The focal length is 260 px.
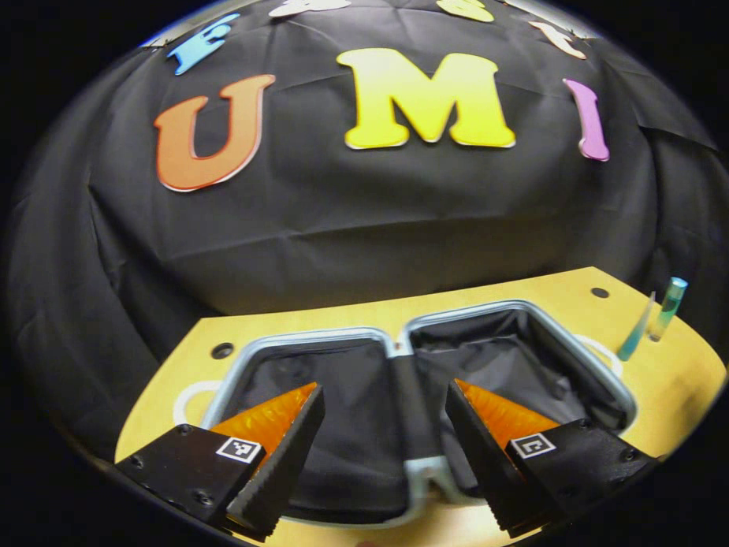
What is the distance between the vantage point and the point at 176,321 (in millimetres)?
516

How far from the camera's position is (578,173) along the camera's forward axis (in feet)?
1.301

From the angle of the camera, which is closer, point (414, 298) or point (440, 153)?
point (440, 153)

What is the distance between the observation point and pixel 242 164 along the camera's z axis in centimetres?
39.7

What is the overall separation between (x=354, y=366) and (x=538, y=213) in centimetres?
52.2

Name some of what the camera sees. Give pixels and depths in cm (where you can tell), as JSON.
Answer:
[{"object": "wooden table", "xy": [673, 372]}, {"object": "bottle", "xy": [667, 308]}, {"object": "small suitcase", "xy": [389, 340], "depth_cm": 30.0}]

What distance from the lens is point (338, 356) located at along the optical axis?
1.013ft

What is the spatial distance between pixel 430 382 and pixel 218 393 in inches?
10.37

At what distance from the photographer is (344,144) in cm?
39.2

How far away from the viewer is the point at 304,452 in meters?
0.087

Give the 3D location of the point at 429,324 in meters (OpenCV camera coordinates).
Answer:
(0.090, 0.081, 0.334)

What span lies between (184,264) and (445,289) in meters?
0.595

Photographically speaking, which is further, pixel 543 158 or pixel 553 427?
pixel 543 158

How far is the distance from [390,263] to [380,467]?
15.79 inches

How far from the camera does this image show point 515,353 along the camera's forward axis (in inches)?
11.69

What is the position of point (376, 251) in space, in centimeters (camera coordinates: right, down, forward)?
(2.2, -4.7, 47.8)

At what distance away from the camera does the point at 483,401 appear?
10.0cm

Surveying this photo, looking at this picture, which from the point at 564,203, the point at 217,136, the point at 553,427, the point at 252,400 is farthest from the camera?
the point at 564,203
